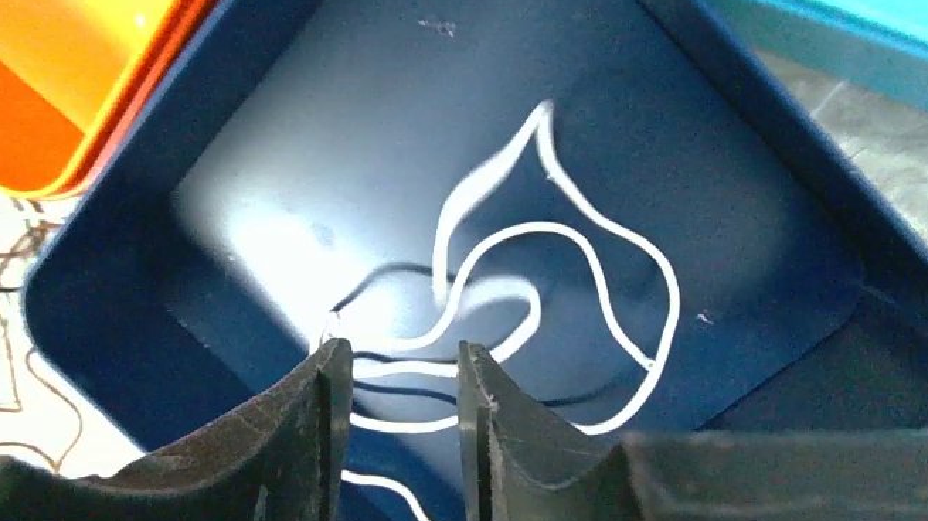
One statement says the orange tray at (x=13, y=38) is right of the image centre; another says it is left. Which should be accepted, the second or the first?
Answer: the second
If the photo were rotated a quarter turn clockwise, would the orange tray at (x=13, y=38) end up nearer the bottom or top?
Answer: top
